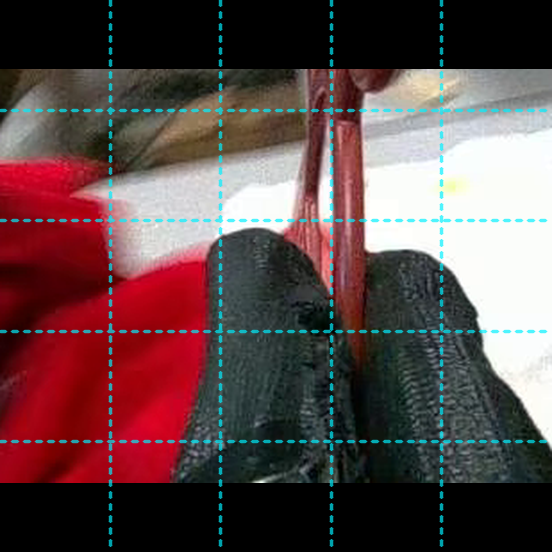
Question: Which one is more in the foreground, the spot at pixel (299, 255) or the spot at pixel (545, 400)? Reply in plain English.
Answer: That would be the spot at pixel (299, 255).

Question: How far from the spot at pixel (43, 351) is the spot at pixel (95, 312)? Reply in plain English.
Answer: Somewhere around 2.8 cm.

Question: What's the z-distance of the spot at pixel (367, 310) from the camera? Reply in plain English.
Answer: 8.1 cm, roughly.

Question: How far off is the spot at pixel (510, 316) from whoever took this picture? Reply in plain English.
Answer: 31.4 cm or so.

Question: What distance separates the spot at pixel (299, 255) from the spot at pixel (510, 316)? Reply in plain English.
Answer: Best guess: 24.8 cm.

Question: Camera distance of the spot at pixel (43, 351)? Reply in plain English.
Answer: Depth: 31.4 cm.

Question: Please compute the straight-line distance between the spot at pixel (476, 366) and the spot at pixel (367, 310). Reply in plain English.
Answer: The distance is about 1.6 cm.

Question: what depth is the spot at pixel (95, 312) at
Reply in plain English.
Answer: It's 31.3 cm away.

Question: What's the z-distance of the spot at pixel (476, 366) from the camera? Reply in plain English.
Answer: Roughly 6.9 cm from the viewpoint.

